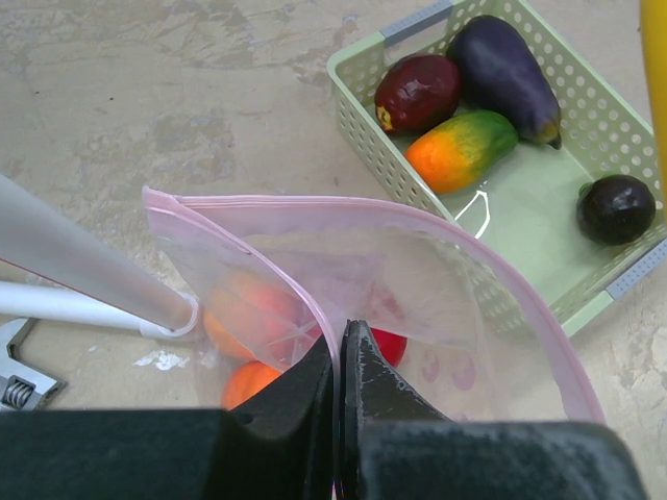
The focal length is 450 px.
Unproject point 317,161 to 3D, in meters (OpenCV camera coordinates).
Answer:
(-0.015, -0.086, 0.441)

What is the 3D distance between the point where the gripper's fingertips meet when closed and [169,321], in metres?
0.199

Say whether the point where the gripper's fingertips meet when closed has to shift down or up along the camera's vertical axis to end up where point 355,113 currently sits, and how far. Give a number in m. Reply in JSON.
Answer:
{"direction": "up", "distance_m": 0.140}

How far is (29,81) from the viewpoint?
462mm

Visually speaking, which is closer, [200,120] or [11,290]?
[11,290]

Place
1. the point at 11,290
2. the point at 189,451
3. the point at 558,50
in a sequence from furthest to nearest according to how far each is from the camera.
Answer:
1. the point at 558,50
2. the point at 11,290
3. the point at 189,451

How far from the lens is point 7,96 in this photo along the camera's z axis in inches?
17.93

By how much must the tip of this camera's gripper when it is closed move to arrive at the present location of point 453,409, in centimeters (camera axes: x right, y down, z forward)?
(9.6, 10.8, 21.8)

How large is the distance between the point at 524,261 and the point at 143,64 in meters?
0.429

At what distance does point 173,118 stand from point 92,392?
0.847 ft

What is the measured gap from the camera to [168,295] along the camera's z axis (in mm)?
294

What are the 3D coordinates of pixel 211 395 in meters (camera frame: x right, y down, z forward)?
(-0.097, 0.117, 0.367)

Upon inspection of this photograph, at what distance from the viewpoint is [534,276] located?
0.404 m

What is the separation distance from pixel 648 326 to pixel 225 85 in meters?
0.476

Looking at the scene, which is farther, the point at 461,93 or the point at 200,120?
the point at 200,120

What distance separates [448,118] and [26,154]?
1.289 feet

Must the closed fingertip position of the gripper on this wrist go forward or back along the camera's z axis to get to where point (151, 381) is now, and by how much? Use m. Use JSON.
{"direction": "forward", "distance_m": 0.221}

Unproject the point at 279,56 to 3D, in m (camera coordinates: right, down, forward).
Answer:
(-0.056, -0.205, 0.483)

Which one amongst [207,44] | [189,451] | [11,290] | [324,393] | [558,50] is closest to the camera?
[189,451]

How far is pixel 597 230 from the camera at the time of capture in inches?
15.15

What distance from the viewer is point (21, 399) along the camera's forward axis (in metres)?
0.352

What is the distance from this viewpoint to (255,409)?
78mm

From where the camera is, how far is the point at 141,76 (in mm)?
468

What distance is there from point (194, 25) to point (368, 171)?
25.1cm

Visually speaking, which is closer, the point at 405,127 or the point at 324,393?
the point at 324,393

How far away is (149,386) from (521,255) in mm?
344

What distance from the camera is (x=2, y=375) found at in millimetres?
355
